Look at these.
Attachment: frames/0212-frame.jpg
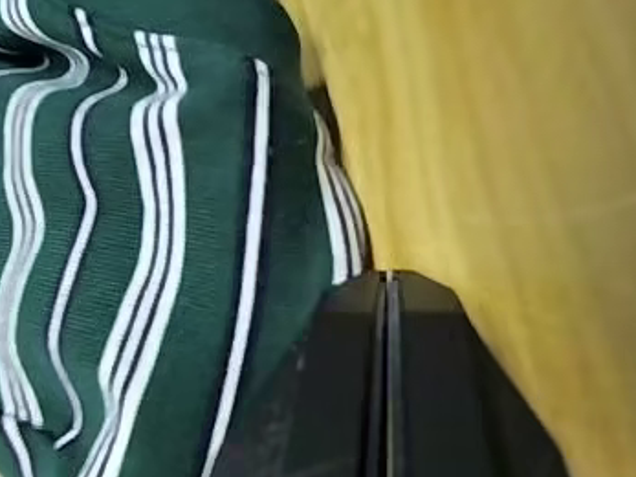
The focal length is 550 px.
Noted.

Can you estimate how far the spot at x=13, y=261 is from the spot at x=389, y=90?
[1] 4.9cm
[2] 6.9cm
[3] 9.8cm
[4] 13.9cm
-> 3
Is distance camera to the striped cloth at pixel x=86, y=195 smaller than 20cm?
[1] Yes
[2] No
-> 1
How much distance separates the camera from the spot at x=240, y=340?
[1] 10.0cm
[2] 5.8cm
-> 1
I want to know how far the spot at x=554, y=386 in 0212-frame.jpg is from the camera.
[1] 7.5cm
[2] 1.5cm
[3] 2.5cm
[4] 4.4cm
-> 1
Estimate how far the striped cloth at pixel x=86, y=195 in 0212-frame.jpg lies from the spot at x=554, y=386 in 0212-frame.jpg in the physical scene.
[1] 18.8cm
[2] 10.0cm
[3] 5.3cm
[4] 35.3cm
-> 2
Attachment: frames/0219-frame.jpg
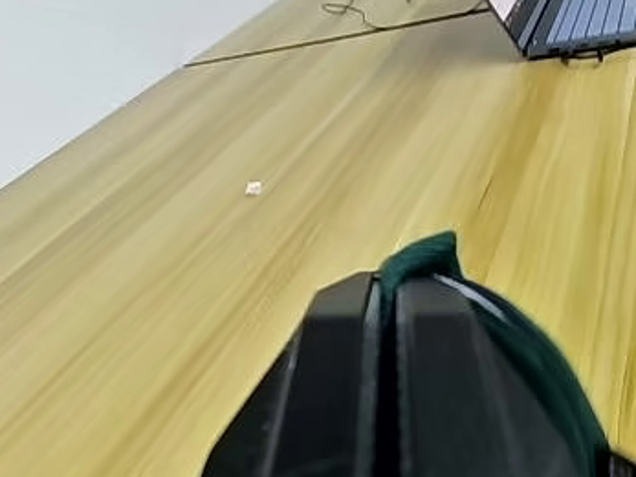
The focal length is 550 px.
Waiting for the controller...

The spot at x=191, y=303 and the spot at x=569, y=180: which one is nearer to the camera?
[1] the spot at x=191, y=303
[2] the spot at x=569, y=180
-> 2
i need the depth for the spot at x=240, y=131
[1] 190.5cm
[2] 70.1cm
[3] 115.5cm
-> 2
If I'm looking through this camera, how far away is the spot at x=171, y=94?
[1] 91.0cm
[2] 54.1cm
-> 1
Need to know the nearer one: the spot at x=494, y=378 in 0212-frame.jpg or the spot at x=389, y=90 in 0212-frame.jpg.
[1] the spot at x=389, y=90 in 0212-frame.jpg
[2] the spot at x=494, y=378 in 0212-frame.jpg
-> 2
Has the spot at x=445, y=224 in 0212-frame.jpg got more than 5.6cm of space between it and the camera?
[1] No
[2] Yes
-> 2
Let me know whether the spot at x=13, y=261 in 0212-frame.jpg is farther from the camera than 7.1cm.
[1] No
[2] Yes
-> 2
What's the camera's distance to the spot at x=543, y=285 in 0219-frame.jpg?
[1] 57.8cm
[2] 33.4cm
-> 2
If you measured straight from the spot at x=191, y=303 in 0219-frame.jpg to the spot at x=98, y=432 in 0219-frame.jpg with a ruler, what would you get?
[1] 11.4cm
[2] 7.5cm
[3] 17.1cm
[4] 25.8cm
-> 1
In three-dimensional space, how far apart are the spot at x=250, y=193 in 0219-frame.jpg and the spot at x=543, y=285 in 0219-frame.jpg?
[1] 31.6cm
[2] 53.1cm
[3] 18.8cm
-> 1
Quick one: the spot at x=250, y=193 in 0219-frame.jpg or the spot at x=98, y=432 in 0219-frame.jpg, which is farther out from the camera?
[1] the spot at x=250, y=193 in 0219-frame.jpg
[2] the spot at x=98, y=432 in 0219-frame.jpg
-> 1
